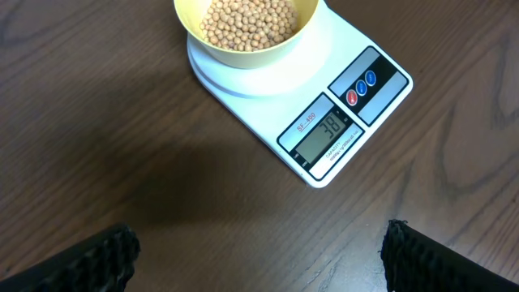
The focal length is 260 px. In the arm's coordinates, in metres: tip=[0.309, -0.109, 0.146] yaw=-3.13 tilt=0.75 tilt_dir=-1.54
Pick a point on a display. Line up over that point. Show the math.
Display: at (327, 132)
Where the gripper would land: (265, 232)
Offset right in the image ≈ 0.058 m
Offset up in the image ≈ 0.088 m
Image right, in the arm's axes = (cos(yaw), sin(yaw)) = (cos(-3.13), sin(-3.13)) = (-1.000, -0.012)
Image up, in the arm's axes = (-sin(yaw), cos(yaw)) = (0.012, -1.000)
Move = offset right × image right + offset up × image up = 0.058 × (-1.000, -0.012) + 0.088 × (0.012, -1.000) = (-0.057, -0.089) m
Goal = tip + move = (0.309, -0.109) + (-0.057, -0.089) = (0.252, -0.198) m
Length of the move = √((-0.057)² + (-0.089)²) = 0.106 m
Lined up to begin with (within 0.02 m)? 0.106 ≥ 0.02, so no
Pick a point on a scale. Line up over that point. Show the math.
Scale: at (314, 101)
Where the gripper would land: (265, 232)
Offset right in the image ≈ 0.047 m
Offset up in the image ≈ 0.118 m
Image right, in the arm's axes = (cos(yaw), sin(yaw)) = (cos(-3.13), sin(-3.13)) = (-1.000, -0.012)
Image up, in the arm's axes = (-sin(yaw), cos(yaw)) = (0.012, -1.000)
Move = offset right × image right + offset up × image up = 0.047 × (-1.000, -0.012) + 0.118 × (0.012, -1.000) = (-0.046, -0.119) m
Goal = tip + move = (0.309, -0.109) + (-0.046, -0.119) = (0.263, -0.228) m
Length of the move = √((-0.046)² + (-0.119)²) = 0.128 m
Lined up to begin with (within 0.02 m)? 0.128 ≥ 0.02, so no
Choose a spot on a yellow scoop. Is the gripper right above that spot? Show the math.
Yellow scoop: at (276, 52)
Where the gripper would land: (265, 232)
Offset right in the image ≈ 0.011 m
Offset up in the image ≈ 0.134 m
Image right, in the arm's axes = (cos(yaw), sin(yaw)) = (cos(-3.13), sin(-3.13)) = (-1.000, -0.012)
Image up, in the arm's axes = (-sin(yaw), cos(yaw)) = (0.012, -1.000)
Move = offset right × image right + offset up × image up = 0.011 × (-1.000, -0.012) + 0.134 × (0.012, -1.000) = (-0.009, -0.134) m
Goal = tip + move = (0.309, -0.109) + (-0.009, -0.134) = (0.300, -0.243) m
Length of the move = √((-0.009)² + (-0.134)²) = 0.134 m
Lined up (within 0.02 m)? 0.134 ≥ 0.02, so no
